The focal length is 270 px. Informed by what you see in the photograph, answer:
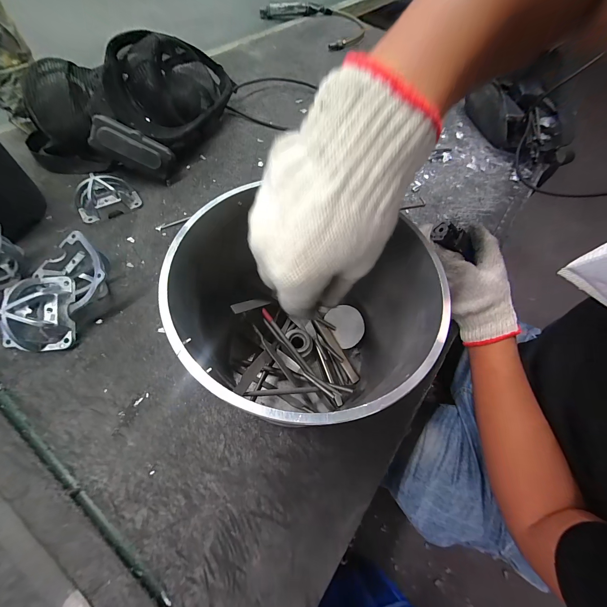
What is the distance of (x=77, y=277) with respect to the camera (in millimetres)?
340

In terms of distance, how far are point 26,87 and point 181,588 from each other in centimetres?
65.8

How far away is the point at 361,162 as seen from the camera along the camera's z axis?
0.12 metres

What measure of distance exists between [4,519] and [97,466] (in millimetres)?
80

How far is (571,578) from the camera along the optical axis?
222 millimetres

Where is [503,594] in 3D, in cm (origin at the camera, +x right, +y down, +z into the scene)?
(62.1, 90.5, 82.6)

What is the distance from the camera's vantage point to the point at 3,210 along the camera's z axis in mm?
347

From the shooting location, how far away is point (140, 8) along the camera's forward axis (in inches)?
33.62

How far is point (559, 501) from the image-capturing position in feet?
0.88

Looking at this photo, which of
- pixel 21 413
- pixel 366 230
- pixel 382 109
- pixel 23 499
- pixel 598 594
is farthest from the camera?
pixel 21 413

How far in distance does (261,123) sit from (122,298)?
45.2 centimetres

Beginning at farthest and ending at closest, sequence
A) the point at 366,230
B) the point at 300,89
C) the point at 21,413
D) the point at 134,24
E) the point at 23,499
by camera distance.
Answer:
the point at 134,24 → the point at 300,89 → the point at 21,413 → the point at 23,499 → the point at 366,230

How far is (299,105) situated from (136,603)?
0.81 metres

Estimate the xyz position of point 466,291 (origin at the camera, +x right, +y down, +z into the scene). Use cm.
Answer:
(18.9, -1.4, 30.8)

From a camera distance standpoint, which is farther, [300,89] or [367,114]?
[300,89]

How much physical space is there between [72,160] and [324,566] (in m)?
0.65

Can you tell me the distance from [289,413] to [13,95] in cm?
66.2

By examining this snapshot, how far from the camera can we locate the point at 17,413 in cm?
27.2

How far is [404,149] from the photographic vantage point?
0.397 feet

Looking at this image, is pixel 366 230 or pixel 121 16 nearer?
pixel 366 230

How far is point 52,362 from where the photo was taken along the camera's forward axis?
298 mm

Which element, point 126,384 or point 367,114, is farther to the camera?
point 126,384

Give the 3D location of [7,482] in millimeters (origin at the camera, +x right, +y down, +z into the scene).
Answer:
(-276, 167, 248)
